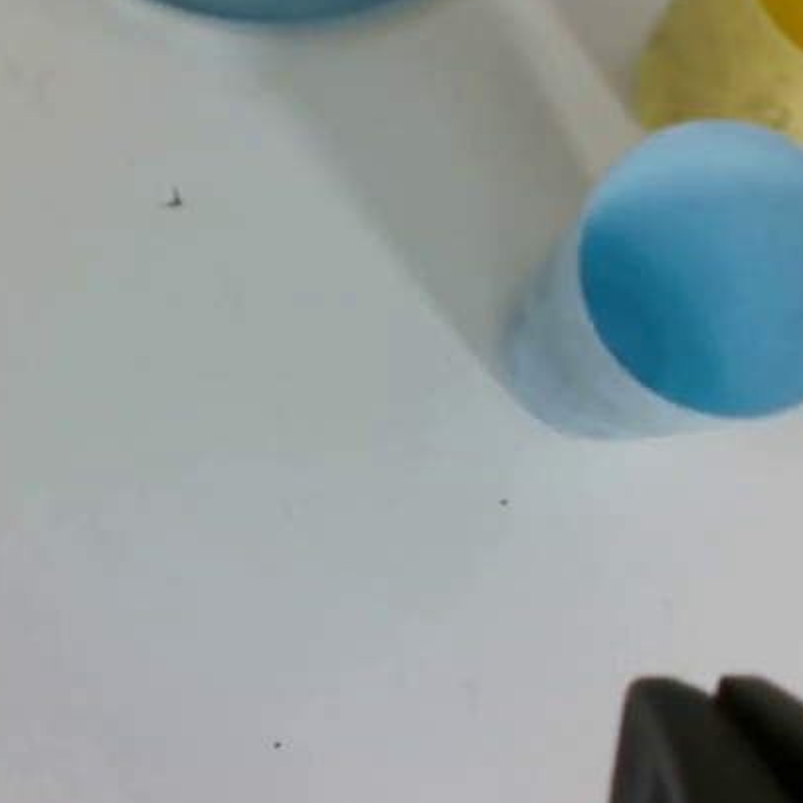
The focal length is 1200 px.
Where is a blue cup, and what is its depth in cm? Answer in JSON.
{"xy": [697, 301], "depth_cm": 35.4}
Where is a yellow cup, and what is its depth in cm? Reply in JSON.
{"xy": [758, 34], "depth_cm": 30.8}
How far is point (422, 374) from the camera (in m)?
0.374
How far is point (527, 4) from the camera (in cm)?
39.7
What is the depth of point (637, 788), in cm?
11.0
